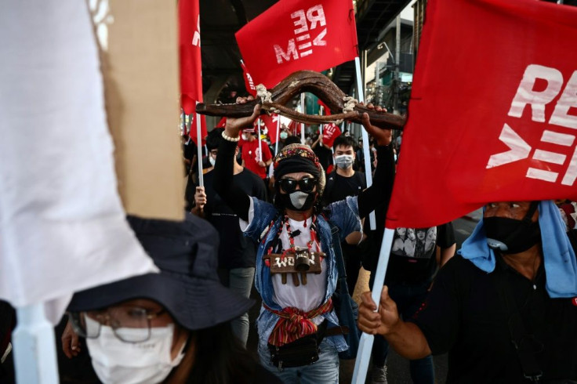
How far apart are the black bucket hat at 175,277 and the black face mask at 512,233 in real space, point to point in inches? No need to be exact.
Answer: Somewhere around 33 in.
